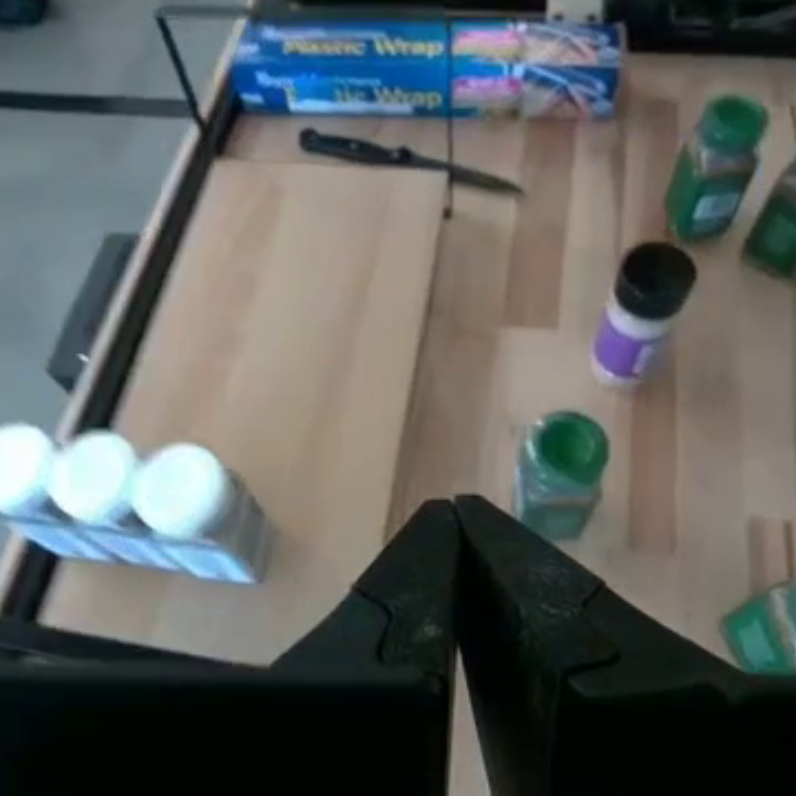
| width of the white-lidded jar seen at (193, 505) in scene | 0.053 metres |
| closer: the white round lid seen at (12, 452) or the green-lidded jar seen at (715, 166) | the white round lid |
| sensor-to-white-lidded jar seen at (193, 505) distance | 0.338 metres |
